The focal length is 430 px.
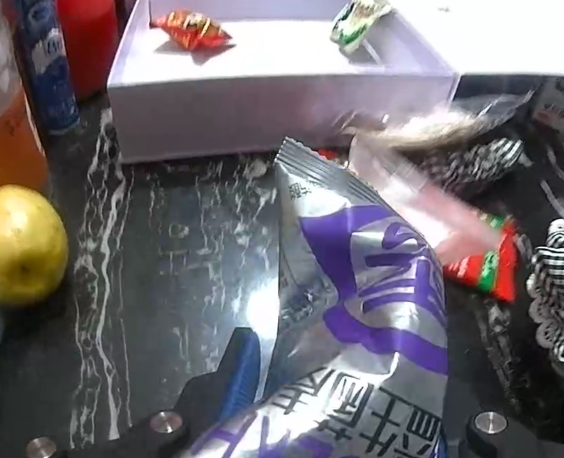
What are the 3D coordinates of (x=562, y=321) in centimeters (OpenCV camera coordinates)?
(12.0, 4.0, 15.2)

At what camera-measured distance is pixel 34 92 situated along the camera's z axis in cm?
25.1

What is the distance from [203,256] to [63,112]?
0.529 ft

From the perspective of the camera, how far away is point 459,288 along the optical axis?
0.706ft

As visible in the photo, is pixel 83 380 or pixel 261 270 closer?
pixel 83 380

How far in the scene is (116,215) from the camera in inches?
9.29

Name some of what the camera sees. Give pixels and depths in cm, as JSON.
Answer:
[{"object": "yellow fruit", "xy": [17, 243], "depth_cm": 16.2}, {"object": "pale purple box", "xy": [284, 107], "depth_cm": 25.5}]

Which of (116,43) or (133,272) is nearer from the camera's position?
(133,272)

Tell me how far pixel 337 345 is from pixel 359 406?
0.053 ft

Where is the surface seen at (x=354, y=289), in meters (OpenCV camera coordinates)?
(0.017, 0.014, 0.098)

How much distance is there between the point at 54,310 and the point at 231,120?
0.150 m

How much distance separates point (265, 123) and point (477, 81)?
149 millimetres

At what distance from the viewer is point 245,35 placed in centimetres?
38.6

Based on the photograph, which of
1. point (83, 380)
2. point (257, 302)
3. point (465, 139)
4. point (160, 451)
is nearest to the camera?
point (160, 451)

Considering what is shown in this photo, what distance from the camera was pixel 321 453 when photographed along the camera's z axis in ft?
0.214

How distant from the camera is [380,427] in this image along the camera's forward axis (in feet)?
0.227

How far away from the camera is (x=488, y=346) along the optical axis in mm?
193

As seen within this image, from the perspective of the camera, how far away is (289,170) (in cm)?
12.1
